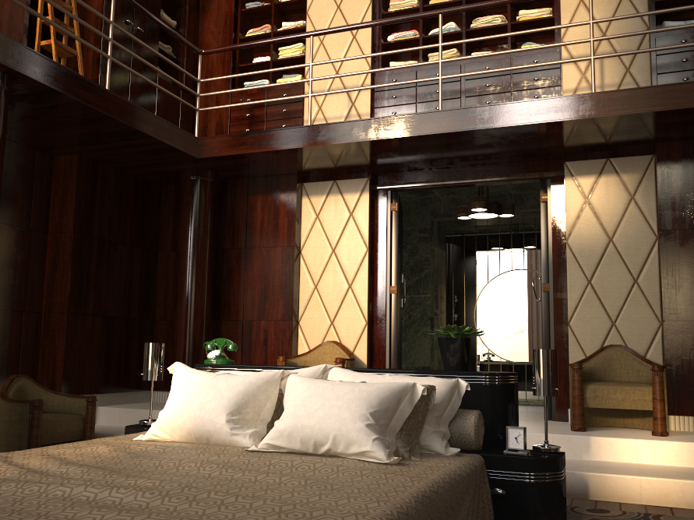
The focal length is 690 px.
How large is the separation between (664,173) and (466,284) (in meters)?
2.71

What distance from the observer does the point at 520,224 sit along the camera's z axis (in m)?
7.02

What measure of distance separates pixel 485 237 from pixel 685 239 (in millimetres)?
2634

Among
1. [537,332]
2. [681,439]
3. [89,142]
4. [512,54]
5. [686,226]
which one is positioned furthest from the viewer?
[537,332]

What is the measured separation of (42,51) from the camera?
5.29 metres

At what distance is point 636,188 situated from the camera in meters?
4.87

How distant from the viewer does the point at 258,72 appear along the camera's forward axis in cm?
527

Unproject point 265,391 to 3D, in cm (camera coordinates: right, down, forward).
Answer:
(-30, 49, 254)

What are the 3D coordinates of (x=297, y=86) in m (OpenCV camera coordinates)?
(-0.43, -1.52, 6.03)

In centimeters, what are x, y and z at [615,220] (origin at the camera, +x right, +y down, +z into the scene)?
(188, -28, 488)

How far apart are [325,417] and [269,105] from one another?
429cm

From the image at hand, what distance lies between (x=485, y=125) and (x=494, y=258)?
273cm

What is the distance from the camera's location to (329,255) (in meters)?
5.63

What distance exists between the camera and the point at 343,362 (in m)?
4.99

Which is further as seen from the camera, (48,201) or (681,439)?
(48,201)

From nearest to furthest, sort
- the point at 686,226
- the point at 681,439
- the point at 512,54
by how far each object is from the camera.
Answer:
the point at 681,439, the point at 686,226, the point at 512,54

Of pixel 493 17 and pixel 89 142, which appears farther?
pixel 493 17

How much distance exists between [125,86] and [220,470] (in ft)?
14.1

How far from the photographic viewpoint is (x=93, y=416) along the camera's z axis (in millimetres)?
4442

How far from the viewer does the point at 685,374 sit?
4.52m

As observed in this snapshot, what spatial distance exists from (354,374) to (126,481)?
4.09ft

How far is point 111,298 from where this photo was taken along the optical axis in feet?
18.1

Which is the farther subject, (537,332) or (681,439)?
(537,332)
